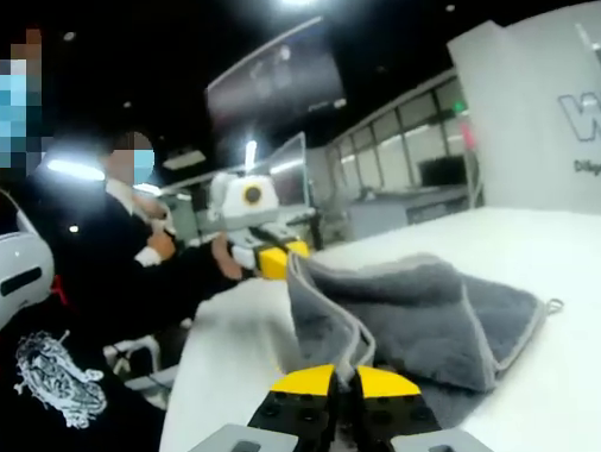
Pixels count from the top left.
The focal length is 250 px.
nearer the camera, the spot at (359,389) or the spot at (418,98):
spot at (359,389)
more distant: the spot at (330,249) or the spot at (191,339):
spot at (330,249)
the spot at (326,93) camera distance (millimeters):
680
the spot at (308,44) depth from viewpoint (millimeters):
672
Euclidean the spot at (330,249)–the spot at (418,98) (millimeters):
4000
